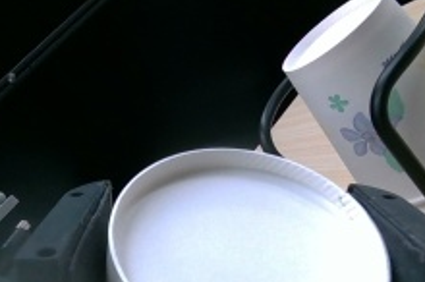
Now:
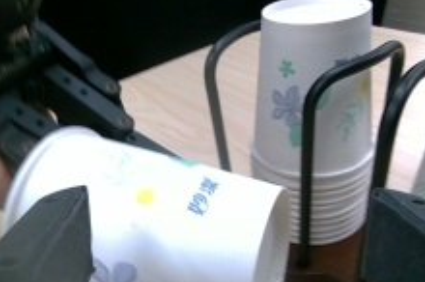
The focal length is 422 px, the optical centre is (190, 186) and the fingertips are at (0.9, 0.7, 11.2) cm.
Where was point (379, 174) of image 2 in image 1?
out of view
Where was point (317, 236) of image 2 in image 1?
out of view
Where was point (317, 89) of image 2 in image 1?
[378, 104]
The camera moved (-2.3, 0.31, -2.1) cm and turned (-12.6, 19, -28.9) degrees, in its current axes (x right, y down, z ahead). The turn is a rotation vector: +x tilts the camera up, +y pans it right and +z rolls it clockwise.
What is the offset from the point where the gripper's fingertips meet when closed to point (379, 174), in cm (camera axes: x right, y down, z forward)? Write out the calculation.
Same point in image 1: out of view, so can't triangulate
Depth by eye ≈ 17.0 cm
Right of the camera = (x - centre x) · depth / focal length = (379 - 190) · 17.0 / 422 = 7.6 cm
Down from the camera = (y - centre y) · depth / focal length = (174 - 186) · 17.0 / 422 = -0.5 cm
From the fingertips = (right, down, depth) - fingertips = (7.6, -0.5, 17.0) - (0.9, 0.7, 11.2) = (6.7, -1.2, 5.8) cm
Would closing now pinch that exact spot? no
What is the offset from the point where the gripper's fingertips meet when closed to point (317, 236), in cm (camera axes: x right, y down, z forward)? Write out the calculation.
Same point in image 1: out of view, so can't triangulate
Depth by eye ≈ 25.1 cm
Right of the camera = (x - centre x) · depth / focal length = (317 - 190) · 25.1 / 422 = 7.6 cm
Down from the camera = (y - centre y) · depth / focal length = (236 - 186) · 25.1 / 422 = 3.0 cm
From the fingertips = (right, down, depth) - fingertips = (7.6, 3.0, 25.1) - (0.9, 0.7, 11.2) = (6.7, 2.3, 13.9) cm
Would closing now pinch that exact spot? no
